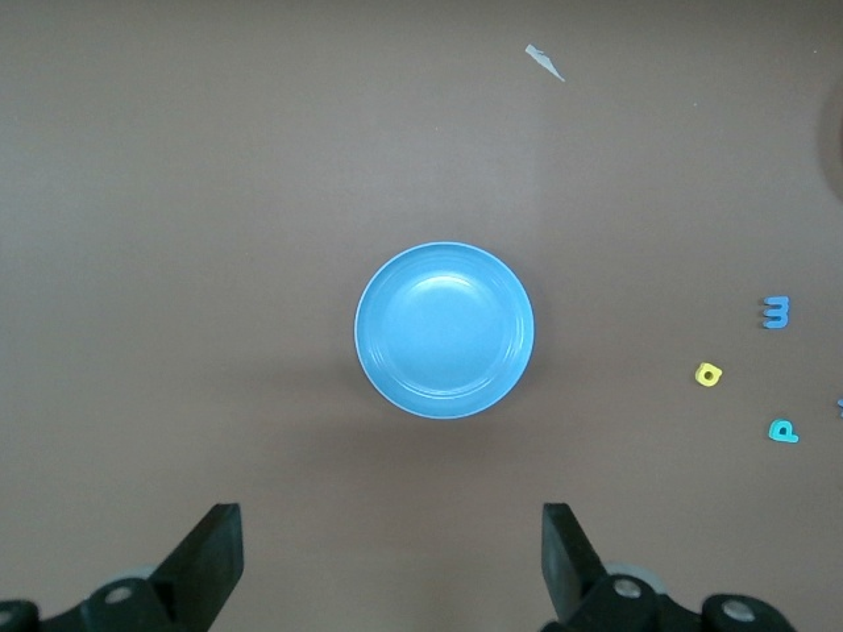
(1) How far ahead, along the approach direction, is the blue plate near <443, 323> from the gripper fingers (centimetres)? Answer in a sentence.
Solution: That'd be 41.8cm.
(2) Sideways adjustment for the blue plate near <443, 323> (centimetres)? Tell me briefly.
Solution: Probably 2.9cm right.
